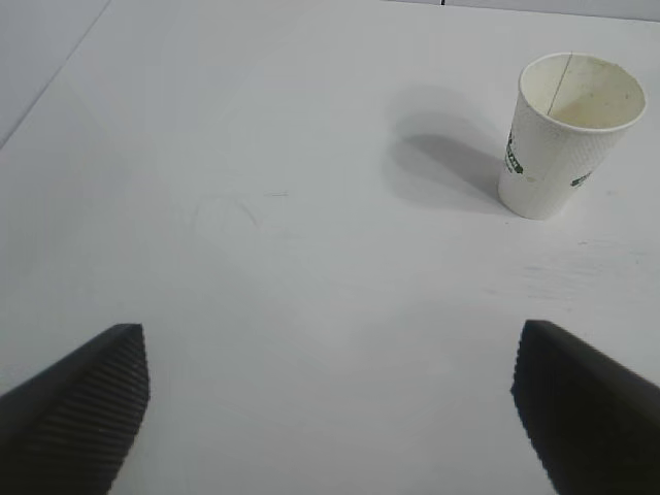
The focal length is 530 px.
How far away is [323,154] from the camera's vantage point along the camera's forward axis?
0.51m

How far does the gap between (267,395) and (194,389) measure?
0.05 metres

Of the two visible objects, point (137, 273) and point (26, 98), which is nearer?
point (137, 273)

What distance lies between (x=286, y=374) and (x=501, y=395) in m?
0.15

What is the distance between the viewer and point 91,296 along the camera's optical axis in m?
0.41

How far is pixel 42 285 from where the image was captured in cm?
42.1

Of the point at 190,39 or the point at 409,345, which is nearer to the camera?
the point at 409,345

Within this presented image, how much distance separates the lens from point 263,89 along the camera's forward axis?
562 mm

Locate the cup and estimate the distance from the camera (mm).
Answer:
(566, 139), 367 mm

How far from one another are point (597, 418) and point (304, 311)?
0.33m

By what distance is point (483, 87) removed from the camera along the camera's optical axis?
567 millimetres

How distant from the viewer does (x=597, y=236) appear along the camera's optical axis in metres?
0.45

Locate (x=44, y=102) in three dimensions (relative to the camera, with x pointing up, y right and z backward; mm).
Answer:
(133, -296, -545)

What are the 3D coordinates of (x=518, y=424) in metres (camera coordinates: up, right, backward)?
(-0.128, 0.121, -0.357)

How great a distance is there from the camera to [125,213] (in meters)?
0.46

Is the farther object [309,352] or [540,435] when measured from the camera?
[309,352]

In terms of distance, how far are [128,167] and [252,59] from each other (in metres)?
0.19

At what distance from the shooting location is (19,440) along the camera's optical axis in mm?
76
